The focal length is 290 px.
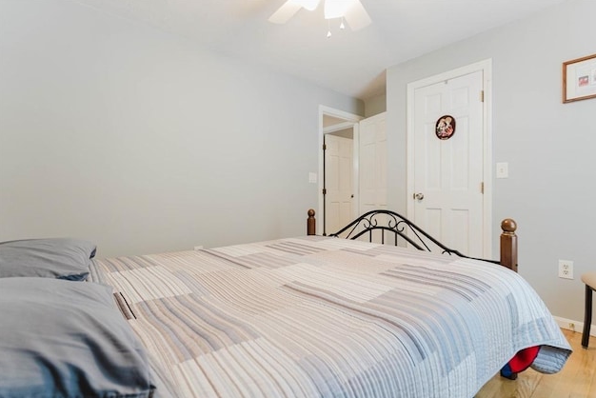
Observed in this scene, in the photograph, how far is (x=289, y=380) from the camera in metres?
0.50

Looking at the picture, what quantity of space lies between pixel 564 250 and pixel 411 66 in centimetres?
211

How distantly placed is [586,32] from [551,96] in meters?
0.44

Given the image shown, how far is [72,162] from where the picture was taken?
2.07 m

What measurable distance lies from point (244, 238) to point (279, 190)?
2.17 ft

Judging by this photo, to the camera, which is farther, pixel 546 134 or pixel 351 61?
pixel 351 61

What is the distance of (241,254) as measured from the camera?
1606mm

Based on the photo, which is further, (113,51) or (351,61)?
(351,61)

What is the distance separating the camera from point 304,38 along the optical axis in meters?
2.53

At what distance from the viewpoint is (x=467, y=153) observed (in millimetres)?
2596

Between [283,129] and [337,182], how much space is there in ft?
5.87

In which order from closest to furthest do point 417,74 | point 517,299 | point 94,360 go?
point 94,360 → point 517,299 → point 417,74

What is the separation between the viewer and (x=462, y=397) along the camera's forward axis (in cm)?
74

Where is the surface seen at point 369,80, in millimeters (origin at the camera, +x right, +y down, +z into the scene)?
(867, -1427, 3457)

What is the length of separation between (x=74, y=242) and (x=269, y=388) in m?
1.27

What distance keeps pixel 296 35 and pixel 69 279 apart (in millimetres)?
2389

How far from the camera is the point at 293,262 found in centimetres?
141

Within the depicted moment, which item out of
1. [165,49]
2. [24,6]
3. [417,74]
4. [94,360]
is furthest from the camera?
[417,74]

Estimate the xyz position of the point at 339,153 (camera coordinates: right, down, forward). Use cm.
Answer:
(70, -77, 487)

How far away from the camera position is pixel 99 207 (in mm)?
2164

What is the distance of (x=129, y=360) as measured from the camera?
0.42 m

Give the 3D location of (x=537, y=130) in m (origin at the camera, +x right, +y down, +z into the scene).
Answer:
(1.85, -0.53, 2.20)

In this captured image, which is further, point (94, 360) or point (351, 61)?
point (351, 61)
